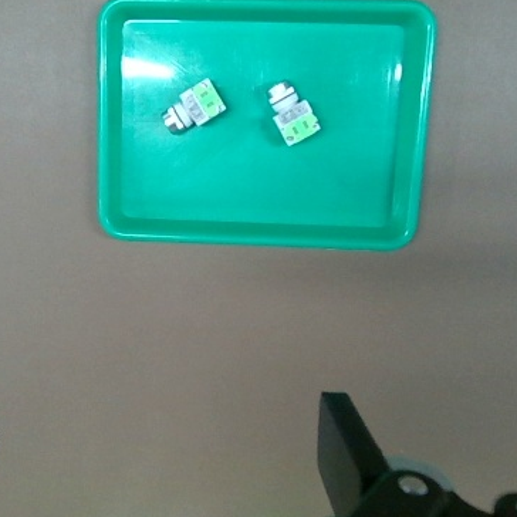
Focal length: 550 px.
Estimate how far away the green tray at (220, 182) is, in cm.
56.5
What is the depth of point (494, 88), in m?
0.57
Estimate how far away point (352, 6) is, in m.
0.54
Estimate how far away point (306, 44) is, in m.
0.57
